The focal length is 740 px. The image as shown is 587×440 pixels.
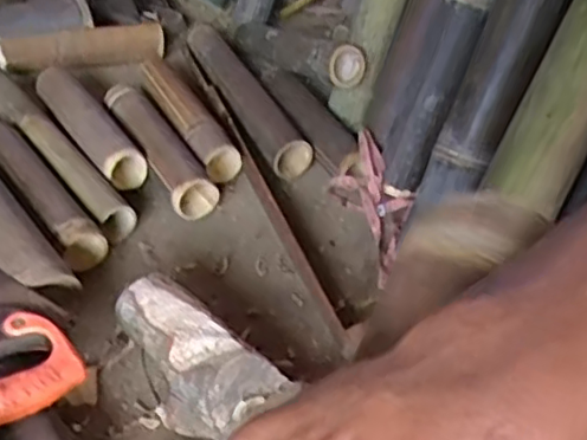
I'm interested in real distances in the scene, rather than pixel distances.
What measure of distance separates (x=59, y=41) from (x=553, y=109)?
74.3 centimetres

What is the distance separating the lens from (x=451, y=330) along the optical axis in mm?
207

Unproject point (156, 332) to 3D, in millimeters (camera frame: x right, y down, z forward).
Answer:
(-124, 102, 662)

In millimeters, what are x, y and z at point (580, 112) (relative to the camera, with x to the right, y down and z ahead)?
(245, -91, 631)

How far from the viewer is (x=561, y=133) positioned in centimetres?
63.3

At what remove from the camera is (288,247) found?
819 millimetres

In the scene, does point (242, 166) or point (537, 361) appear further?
point (242, 166)

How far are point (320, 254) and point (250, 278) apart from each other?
0.091 meters

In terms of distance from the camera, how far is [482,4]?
826 millimetres

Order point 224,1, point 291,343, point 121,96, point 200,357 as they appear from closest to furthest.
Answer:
1. point 200,357
2. point 291,343
3. point 121,96
4. point 224,1

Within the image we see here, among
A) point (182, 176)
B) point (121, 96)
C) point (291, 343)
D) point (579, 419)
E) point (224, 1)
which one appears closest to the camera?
point (579, 419)

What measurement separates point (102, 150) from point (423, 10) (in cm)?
42.3

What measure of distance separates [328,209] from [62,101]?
1.220 ft

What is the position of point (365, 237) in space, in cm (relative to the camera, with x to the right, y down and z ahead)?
(8.5, 2.0, 87.6)

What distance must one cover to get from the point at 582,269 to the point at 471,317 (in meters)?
0.038

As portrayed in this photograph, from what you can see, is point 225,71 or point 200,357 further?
point 225,71

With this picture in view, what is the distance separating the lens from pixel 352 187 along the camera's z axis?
35.92 inches

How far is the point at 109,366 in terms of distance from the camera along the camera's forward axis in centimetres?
70.2

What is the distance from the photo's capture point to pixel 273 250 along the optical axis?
848mm

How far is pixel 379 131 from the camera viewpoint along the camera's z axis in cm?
97.2

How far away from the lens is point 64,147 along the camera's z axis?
2.911 feet

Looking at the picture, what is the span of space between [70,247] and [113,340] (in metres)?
0.115

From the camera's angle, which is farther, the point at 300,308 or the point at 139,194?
the point at 139,194
